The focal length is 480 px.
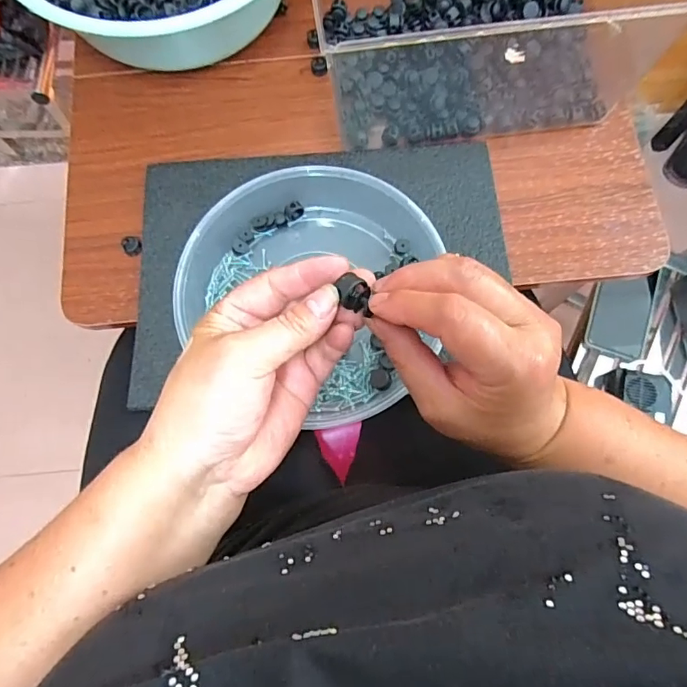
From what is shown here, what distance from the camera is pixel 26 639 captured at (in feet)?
0.656

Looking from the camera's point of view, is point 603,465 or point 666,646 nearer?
point 666,646

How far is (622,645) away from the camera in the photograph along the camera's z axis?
0.424 ft

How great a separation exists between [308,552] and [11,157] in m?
1.471

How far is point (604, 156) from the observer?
1.655 feet

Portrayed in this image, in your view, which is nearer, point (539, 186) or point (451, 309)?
point (451, 309)

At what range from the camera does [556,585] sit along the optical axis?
0.479 ft

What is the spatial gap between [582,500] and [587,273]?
0.329 meters

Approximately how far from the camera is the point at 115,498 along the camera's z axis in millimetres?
217

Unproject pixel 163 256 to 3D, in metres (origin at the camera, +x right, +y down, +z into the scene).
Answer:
(-0.171, -0.083, 0.460)

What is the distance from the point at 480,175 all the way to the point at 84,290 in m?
0.398

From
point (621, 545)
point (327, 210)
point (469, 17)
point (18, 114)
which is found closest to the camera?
point (621, 545)

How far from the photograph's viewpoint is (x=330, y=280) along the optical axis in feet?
0.788

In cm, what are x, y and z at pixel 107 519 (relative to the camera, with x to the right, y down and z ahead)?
(-10.5, 7.8, 21.4)

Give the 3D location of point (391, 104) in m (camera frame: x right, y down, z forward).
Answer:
(0.050, -0.250, 0.507)

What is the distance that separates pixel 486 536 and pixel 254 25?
0.591 metres

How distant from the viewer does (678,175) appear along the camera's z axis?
46.68 inches

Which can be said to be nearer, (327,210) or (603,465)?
(603,465)

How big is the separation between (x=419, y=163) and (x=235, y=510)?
38.5 cm

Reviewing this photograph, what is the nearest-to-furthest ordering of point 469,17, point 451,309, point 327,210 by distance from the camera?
point 451,309, point 327,210, point 469,17

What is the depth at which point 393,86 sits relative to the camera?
51.2 centimetres

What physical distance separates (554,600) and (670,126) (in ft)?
4.541

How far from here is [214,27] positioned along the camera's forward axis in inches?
21.05
